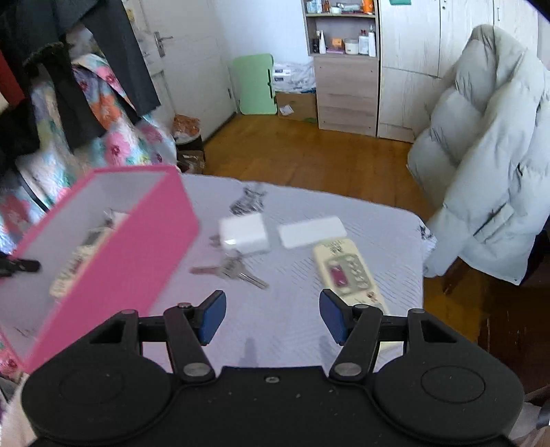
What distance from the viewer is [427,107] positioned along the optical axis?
34.02 inches

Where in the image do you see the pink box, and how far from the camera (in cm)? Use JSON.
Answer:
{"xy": [138, 248], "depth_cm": 24.4}

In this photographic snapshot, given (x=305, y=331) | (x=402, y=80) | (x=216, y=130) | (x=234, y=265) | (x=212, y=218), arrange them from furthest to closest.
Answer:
1. (x=216, y=130)
2. (x=402, y=80)
3. (x=212, y=218)
4. (x=234, y=265)
5. (x=305, y=331)

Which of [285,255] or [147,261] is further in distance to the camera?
[285,255]

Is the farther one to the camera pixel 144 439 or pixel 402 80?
pixel 402 80

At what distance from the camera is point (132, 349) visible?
0.061 meters

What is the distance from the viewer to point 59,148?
64.1 centimetres

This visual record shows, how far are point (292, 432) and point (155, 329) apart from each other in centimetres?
6.7

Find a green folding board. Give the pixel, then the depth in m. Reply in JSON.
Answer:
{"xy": [256, 86], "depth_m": 2.043}

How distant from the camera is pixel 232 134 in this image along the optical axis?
2032 millimetres

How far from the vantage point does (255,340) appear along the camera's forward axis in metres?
0.236

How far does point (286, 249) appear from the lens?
1.040 feet

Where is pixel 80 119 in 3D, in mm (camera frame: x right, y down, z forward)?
(-735, -458, 700)

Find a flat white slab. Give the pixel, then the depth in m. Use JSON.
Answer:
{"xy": [311, 232], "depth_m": 0.328}

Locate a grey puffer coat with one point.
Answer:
(488, 155)

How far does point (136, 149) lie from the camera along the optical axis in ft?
3.228

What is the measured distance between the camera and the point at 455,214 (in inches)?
17.72

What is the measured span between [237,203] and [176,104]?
1600 mm

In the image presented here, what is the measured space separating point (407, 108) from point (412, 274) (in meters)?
1.679

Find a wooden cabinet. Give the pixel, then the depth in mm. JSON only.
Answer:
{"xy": [347, 89], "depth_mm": 1534}

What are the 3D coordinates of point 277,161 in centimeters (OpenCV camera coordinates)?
(3.7, -51.2, 164.5)

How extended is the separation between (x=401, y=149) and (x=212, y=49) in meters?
1.724

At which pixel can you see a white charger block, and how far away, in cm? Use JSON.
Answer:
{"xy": [244, 234], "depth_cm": 30.5}
